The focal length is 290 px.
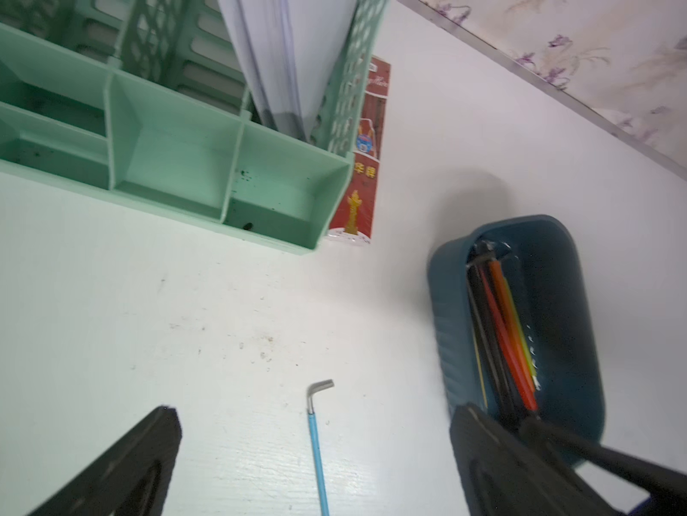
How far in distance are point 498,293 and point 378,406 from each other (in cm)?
19.5

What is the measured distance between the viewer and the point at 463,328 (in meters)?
0.290

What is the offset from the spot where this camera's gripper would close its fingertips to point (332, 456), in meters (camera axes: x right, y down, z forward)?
(-0.003, 0.135, 0.195)

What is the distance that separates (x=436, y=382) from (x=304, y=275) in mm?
193

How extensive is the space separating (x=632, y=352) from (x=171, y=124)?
2.202ft

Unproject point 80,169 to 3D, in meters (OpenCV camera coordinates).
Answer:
(-0.212, -0.067, 0.212)

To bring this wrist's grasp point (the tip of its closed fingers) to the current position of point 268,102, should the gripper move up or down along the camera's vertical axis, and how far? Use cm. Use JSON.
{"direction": "up", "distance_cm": 16.1}

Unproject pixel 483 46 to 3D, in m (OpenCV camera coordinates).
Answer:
(0.199, -0.285, 0.435)

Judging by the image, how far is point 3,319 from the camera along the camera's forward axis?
196 mm

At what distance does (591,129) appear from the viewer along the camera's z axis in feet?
1.609

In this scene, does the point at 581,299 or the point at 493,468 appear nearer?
the point at 493,468

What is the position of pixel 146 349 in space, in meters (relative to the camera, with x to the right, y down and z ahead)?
(-0.170, 0.073, 0.233)

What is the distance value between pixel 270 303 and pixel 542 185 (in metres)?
0.410

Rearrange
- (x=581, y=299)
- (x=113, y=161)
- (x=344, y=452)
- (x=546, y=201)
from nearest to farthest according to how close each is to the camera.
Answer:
(x=113, y=161) < (x=344, y=452) < (x=581, y=299) < (x=546, y=201)

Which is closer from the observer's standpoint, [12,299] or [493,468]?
[493,468]

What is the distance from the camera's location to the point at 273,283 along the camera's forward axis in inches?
11.00

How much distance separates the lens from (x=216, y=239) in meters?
0.261

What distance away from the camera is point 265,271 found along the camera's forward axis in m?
0.277

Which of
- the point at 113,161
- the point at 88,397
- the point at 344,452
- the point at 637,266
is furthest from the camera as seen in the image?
the point at 637,266

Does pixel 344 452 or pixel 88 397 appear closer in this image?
pixel 88 397

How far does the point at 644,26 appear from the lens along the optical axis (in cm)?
40.3

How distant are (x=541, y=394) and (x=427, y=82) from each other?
0.388m

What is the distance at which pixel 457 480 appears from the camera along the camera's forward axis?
13.54 inches

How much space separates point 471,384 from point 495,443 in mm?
235

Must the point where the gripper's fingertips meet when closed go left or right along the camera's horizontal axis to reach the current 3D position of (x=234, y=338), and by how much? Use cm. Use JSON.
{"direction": "left", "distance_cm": 9.4}

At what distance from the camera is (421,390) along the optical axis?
0.335 metres

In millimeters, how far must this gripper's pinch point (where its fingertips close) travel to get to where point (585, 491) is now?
182
